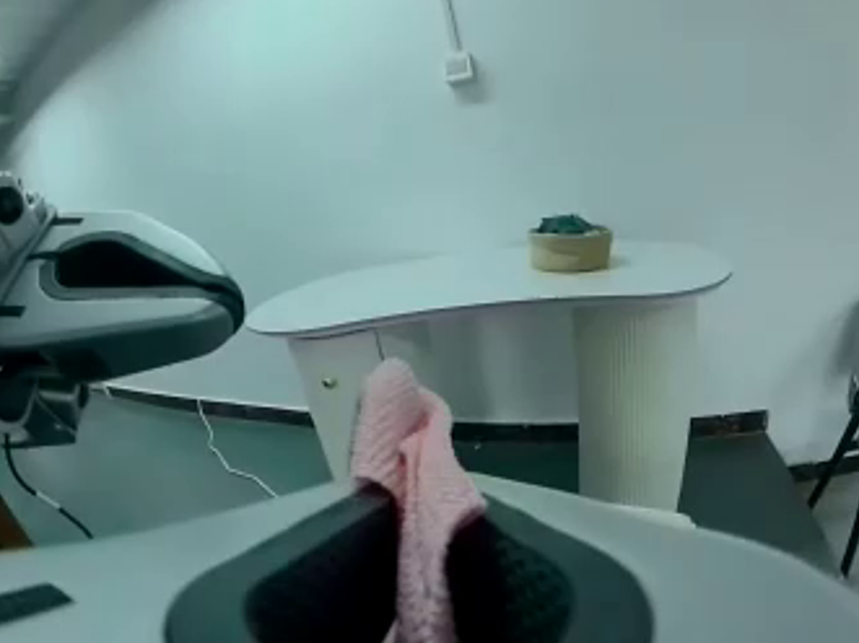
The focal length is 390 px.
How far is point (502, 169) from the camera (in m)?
1.191
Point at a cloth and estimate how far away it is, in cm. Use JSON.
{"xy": [400, 418], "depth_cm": 11.3}
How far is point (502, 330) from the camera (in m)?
1.339
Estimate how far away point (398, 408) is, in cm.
11.5
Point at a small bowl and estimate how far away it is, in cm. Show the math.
Pixel: (567, 245)
Edge pixels: (530, 243), (611, 243)
Span in the image = 611 - 530 = 81 px
Real span ~ 18.2 cm
Depth = focal length * real span / span in the image = 390 * 18.2 / 81 = 87.6 cm
